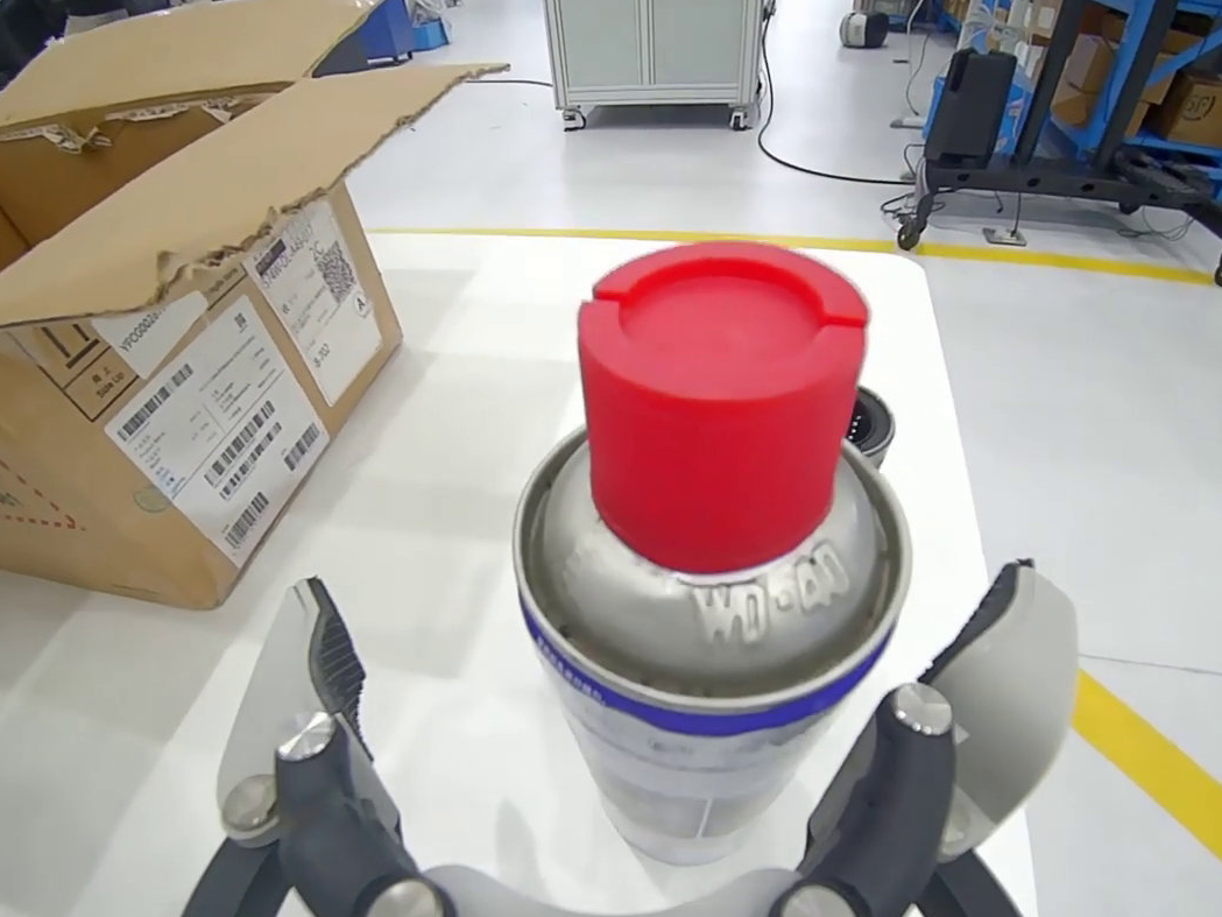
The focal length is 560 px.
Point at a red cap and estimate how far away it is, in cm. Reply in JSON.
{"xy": [741, 401], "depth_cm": 5.2}
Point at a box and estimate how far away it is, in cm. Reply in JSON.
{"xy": [1196, 103], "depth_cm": 161.5}
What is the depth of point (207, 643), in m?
0.259
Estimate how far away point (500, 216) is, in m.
1.992
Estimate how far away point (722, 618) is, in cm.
7.5
